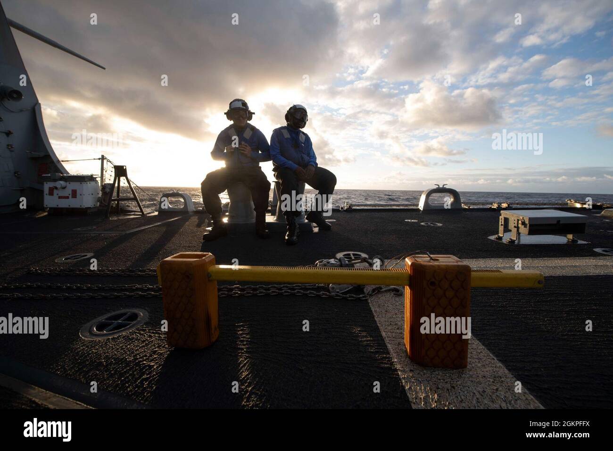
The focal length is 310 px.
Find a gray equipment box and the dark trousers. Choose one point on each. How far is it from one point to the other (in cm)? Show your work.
Gray equipment box: at (541, 224), depth: about 250.8 cm
Dark trousers: at (230, 179), depth: about 309.4 cm
Difference in the image plane: about 264.9 cm
Depth difference = 309.4 - 250.8 = 58.6 cm
Distance = sqrt(difference in the image plane^2 + depth difference^2) = sqrt(264.9^2 + 58.6^2) = 271.3 cm
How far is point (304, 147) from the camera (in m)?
3.098
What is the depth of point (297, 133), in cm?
306.4
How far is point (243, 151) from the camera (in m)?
2.959
